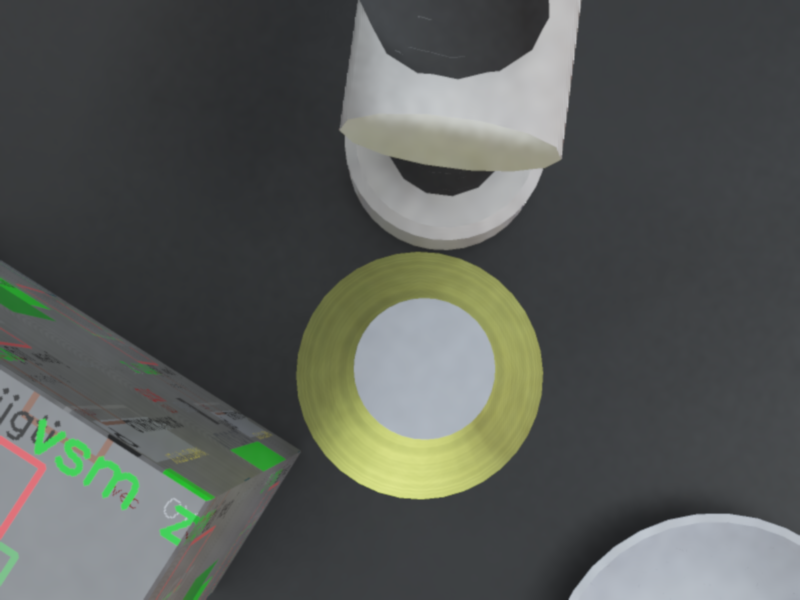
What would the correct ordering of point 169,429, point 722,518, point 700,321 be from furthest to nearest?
point 700,321 → point 722,518 → point 169,429

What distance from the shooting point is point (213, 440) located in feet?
1.02

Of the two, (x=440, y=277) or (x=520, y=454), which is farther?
(x=520, y=454)

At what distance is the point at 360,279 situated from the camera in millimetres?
294

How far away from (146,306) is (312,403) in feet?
0.54

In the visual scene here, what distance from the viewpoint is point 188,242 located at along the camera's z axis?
43.8 centimetres

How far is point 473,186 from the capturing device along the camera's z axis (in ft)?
1.31

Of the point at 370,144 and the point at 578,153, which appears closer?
the point at 370,144

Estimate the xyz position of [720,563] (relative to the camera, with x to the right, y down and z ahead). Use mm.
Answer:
(120, 98, 421)

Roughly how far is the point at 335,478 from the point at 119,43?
19.1cm

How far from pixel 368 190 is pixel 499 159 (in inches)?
4.69

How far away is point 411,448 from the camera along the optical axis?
0.27 meters

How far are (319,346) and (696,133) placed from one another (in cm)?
22.0

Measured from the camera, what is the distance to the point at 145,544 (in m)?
0.22

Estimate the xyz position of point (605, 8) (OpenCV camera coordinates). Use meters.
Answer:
(0.081, -0.115, 0.447)

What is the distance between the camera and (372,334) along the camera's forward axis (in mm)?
240

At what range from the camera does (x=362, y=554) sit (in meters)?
0.43
